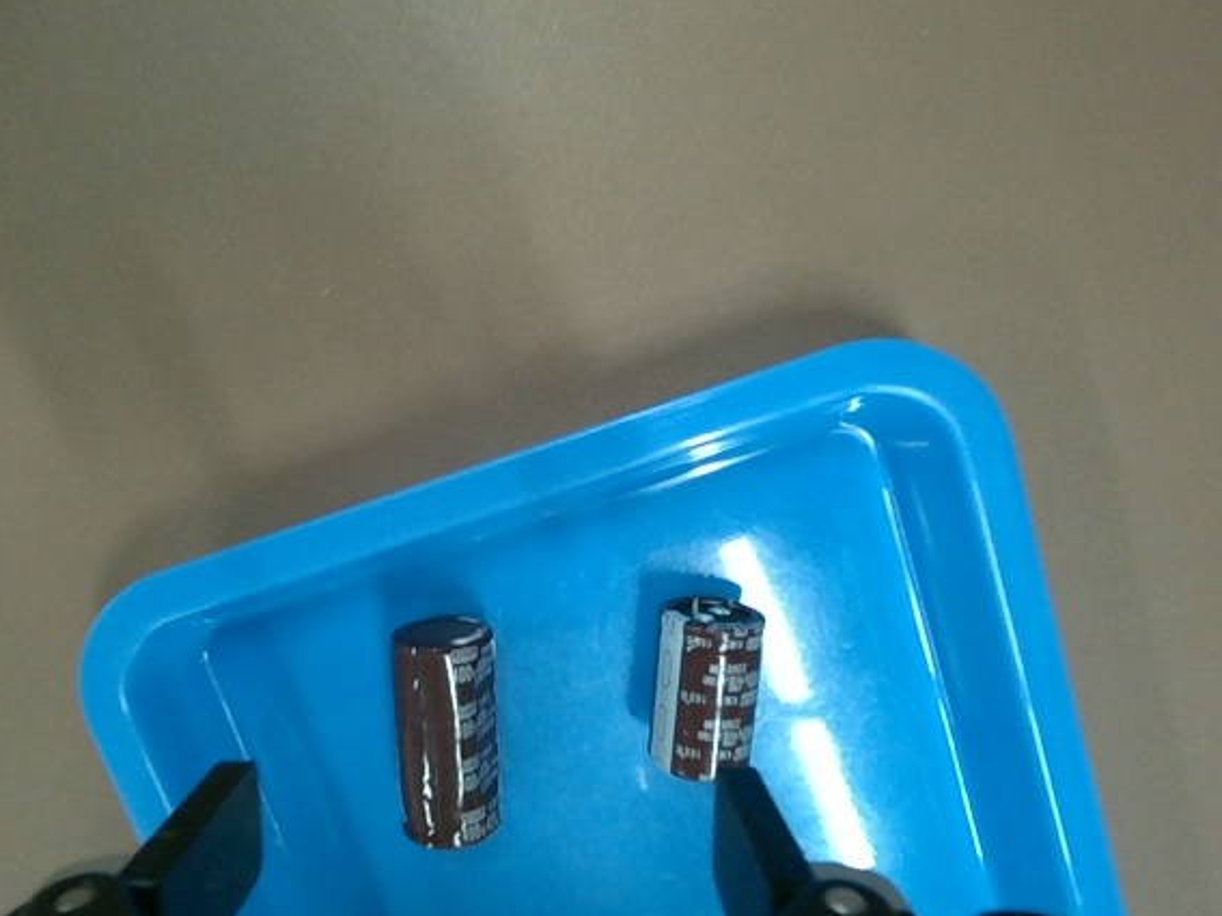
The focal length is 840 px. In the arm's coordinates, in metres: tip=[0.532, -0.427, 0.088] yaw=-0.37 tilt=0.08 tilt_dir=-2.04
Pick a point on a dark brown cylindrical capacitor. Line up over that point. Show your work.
Dark brown cylindrical capacitor: at (442, 654)
Where the gripper would land: (508, 653)
Error right in the image ≈ -0.016 m
Error up in the image ≈ 0.011 m
Image right, in the arm's axes = (cos(yaw), sin(yaw)) = (cos(-0.37), sin(-0.37)) = (0.932, -0.362)
Image up, in the arm's axes = (-sin(yaw), cos(yaw)) = (0.362, 0.932)
Move = error right × image right + error up × image up = -0.016 × (0.932, -0.362) + 0.011 × (0.362, 0.932) = (-0.011, 0.016) m
New position = tip + move = (0.532, -0.427) + (-0.011, 0.016) = (0.521, -0.411) m
Length of the move = √((-0.011)² + 0.016²) = 0.019 m
Lined up to begin with (within 0.02 m)? 0.019 < 0.02, so yes
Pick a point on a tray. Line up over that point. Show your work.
Tray: at (837, 490)
Where the gripper would land: (508, 653)
Error right in the image ≈ 0.098 m
Error up in the image ≈ 0.049 m
Image right, in the arm's axes = (cos(yaw), sin(yaw)) = (cos(-0.37), sin(-0.37)) = (0.932, -0.362)
Image up, in the arm's axes = (-sin(yaw), cos(yaw)) = (0.362, 0.932)
Move = error right × image right + error up × image up = 0.098 × (0.932, -0.362) + 0.049 × (0.362, 0.932) = (0.109, 0.010) m
New position = tip + move = (0.532, -0.427) + (0.109, 0.010) = (0.641, -0.417) m
Length of the move = √(0.109² + 0.010²) = 0.109 m
Lined up to begin with (within 0.02 m)? 0.109 ≥ 0.02, so no
